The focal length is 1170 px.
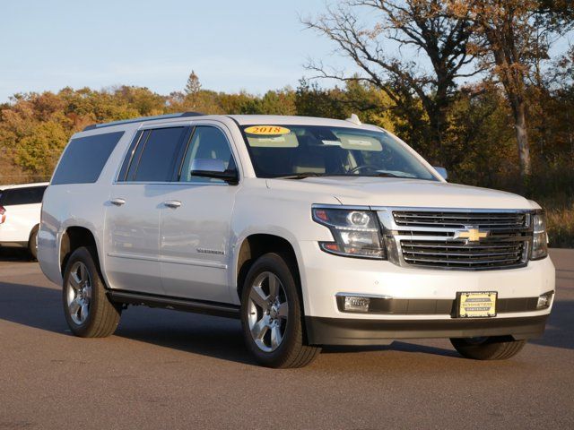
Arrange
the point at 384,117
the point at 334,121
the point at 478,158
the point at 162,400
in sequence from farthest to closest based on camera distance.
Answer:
the point at 384,117 > the point at 478,158 > the point at 334,121 > the point at 162,400

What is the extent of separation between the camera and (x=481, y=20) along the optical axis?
46.2m

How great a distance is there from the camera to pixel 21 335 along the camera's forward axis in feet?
36.7

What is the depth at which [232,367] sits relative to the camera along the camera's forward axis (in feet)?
29.1

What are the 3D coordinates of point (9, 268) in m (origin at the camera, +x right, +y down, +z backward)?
(-5.39, 1.04, -22.70)

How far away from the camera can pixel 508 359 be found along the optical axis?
31.0 ft

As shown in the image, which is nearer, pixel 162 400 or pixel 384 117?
pixel 162 400

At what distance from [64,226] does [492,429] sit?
20.4ft

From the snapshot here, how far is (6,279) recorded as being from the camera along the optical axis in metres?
19.8

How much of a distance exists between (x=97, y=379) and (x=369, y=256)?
214 cm

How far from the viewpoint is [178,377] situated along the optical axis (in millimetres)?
8414

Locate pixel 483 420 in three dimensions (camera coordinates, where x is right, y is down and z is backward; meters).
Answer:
(1.13, 1.19, -6.73)

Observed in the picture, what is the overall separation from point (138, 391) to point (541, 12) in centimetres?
4326

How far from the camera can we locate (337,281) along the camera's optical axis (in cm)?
809

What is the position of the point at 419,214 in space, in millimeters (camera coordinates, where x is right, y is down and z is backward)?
(938, -3, -8289)

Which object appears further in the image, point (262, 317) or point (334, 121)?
point (334, 121)

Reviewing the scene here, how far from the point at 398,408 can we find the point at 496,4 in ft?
132

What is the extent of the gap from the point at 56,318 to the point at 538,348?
5525mm

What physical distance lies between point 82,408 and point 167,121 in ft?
13.3

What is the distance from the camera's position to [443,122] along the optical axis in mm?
52469

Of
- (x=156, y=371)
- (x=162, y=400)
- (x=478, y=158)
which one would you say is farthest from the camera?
(x=478, y=158)

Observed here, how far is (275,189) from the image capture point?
889 centimetres

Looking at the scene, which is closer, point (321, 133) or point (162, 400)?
point (162, 400)
